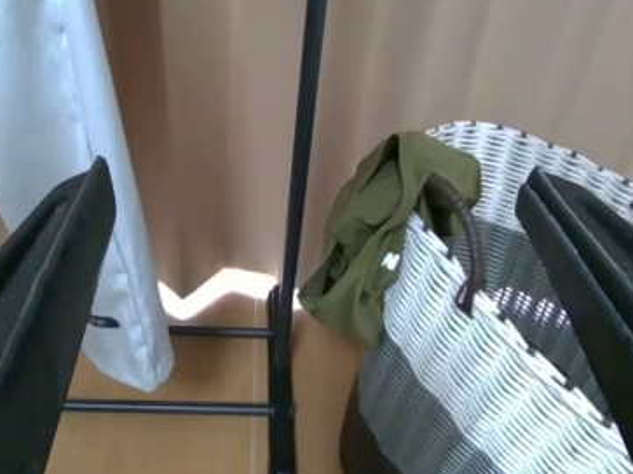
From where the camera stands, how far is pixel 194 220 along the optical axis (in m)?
0.99

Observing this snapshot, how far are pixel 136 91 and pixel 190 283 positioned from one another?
381 mm

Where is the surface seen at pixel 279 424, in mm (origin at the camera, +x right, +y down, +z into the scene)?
(-55, 275, 842)

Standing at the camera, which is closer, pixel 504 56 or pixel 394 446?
pixel 394 446

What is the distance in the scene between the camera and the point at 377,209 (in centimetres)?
54.9

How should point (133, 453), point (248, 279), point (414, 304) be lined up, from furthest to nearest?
point (248, 279) → point (133, 453) → point (414, 304)

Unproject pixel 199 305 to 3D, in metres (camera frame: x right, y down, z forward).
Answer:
(-0.213, 0.124, 1.022)

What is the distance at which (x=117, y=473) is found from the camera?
0.77m

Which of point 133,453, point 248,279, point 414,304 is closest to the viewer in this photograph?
point 414,304

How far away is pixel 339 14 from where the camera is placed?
0.81 meters

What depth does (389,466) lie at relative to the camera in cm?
67.3

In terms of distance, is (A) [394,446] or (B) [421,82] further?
(B) [421,82]

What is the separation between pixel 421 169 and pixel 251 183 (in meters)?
0.50

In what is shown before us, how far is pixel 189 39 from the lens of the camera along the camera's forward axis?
80.8 cm

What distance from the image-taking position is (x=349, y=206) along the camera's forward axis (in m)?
0.57

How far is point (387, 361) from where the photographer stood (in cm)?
61.0

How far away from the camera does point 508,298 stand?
0.85 metres

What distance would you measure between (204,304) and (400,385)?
513mm

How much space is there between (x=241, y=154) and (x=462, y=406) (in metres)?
0.57

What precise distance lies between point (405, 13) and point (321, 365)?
0.57 meters

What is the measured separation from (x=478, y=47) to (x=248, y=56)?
0.36m

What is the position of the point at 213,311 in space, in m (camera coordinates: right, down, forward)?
(-0.186, 0.132, 1.014)
